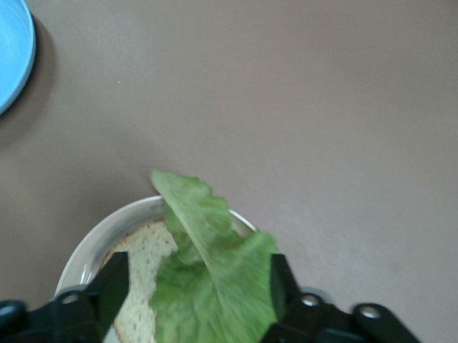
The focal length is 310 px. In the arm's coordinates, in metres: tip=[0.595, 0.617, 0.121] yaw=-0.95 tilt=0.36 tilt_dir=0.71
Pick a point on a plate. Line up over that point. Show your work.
Plate: pixel (1, 23)
Spot straight below the gripper: (210, 256)
Error right in the picture ≈ -0.226 m
Error up in the picture ≈ 0.237 m
Picture right, in the arm's axes = (cos(yaw), sin(yaw)) = (cos(-0.95), sin(-0.95)) = (0.582, -0.813)
Picture up, in the arm's axes = (-sin(yaw), cos(yaw)) = (0.813, 0.582)
Move = error right · picture right + error up · picture up = -0.226 · (0.582, -0.813) + 0.237 · (0.813, 0.582) = (0.061, 0.322) m
New position = tip + move = (0.595, 0.617) + (0.061, 0.322) = (0.656, 0.939) m
Distance to move = √(0.061² + 0.322²) = 0.328 m
Lined up before the move (within 0.02 m)? 0.328 ≥ 0.02, so no
